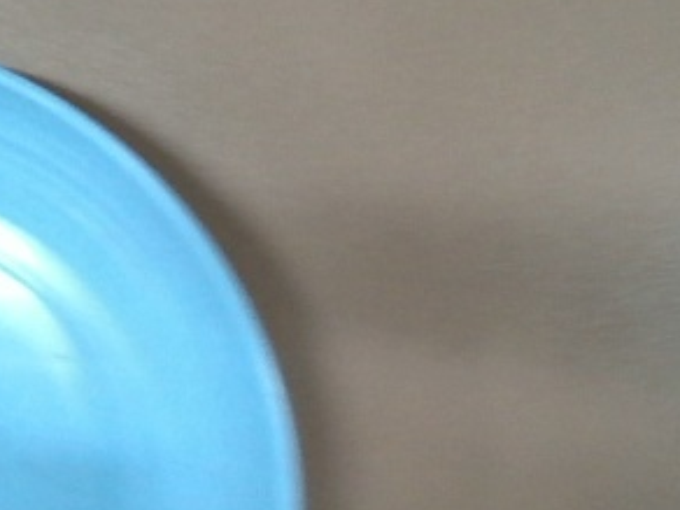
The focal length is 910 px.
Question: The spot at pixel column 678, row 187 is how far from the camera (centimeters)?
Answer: 20.6 cm

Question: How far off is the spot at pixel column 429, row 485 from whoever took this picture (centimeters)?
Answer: 20.8 cm

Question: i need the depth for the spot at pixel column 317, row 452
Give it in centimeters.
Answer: 20.7 cm

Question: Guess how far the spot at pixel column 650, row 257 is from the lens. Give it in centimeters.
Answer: 20.7 cm

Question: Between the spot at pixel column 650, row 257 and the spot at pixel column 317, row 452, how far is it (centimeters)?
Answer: 8.6 cm

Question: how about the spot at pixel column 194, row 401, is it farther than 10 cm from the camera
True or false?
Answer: true

